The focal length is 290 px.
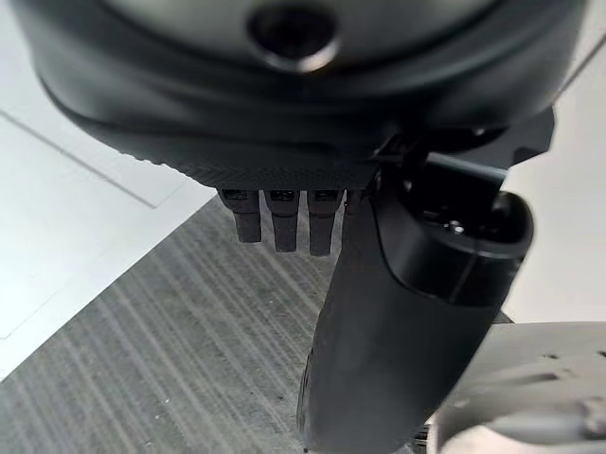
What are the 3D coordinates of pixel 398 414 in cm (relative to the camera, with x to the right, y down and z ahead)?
(2.2, 4.8, 7.9)

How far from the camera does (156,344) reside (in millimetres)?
548

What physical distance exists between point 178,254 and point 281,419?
14.69 inches

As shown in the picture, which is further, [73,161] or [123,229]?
[123,229]

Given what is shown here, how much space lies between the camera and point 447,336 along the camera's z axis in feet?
0.202

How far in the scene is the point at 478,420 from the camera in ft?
0.456

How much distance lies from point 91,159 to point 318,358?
46.8 centimetres

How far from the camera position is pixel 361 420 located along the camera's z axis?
88 millimetres

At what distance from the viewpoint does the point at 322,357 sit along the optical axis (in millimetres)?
90

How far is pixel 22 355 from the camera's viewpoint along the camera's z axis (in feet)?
1.824

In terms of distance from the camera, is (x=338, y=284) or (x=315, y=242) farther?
(x=315, y=242)

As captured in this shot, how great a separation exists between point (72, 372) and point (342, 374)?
69.1 cm

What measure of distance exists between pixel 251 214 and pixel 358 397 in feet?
0.260

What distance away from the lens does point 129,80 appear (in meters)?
0.048

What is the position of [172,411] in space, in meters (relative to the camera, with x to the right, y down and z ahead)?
(-0.263, 0.316, 0.523)

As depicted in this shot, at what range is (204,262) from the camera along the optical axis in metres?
0.583

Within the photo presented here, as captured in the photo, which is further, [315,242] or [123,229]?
[123,229]
